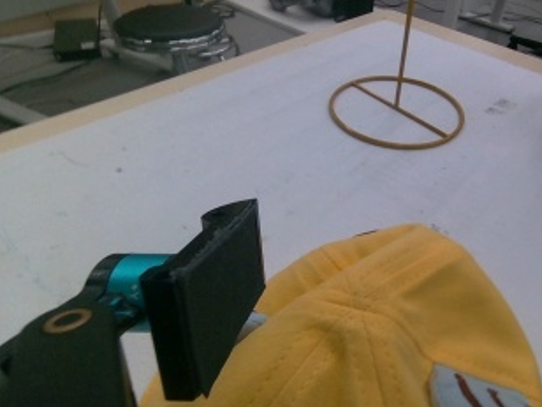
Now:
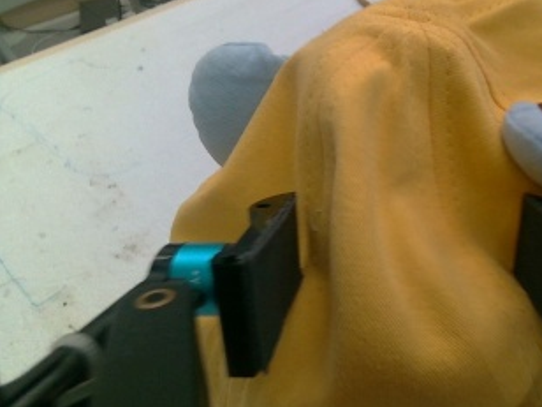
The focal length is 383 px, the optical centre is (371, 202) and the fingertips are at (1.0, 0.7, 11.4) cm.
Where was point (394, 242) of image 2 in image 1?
out of view
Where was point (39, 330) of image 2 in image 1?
out of view
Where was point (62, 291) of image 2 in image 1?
out of view
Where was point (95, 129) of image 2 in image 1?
[69, 239]
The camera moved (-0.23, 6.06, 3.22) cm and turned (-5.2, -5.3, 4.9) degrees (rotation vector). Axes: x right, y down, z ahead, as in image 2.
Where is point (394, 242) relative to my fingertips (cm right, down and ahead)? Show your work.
In image 1: out of view, so can't triangulate
Depth by eye ≈ 8.3 cm
Right of the camera = (x − centre x) × depth / focal length = (394 − 371) × 8.3 / 383 = 0.5 cm
Down from the camera = (y − centre y) × depth / focal length = (242 − 202) × 8.3 / 383 = 0.9 cm
Offset = (right, down, depth) − fingertips = (0.5, 0.9, 8.3) − (1.0, 0.7, 11.4) = (-0.5, 0.2, -3.1) cm
Between the fingers? maybe
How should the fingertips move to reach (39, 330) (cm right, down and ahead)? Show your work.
In image 1: out of view, so can't triangulate
Depth by eye ≈ 16.5 cm
Right of the camera = (x − centre x) × depth / focal length = (39 − 371) × 16.5 / 383 = -14.3 cm
Down from the camera = (y − centre y) × depth / focal length = (330 − 202) × 16.5 / 383 = 5.5 cm
Offset = (right, down, depth) − fingertips = (-14.3, 5.5, 16.5) − (1.0, 0.7, 11.4) = (-15.3, 4.8, 5.1) cm
Between the fingers? no
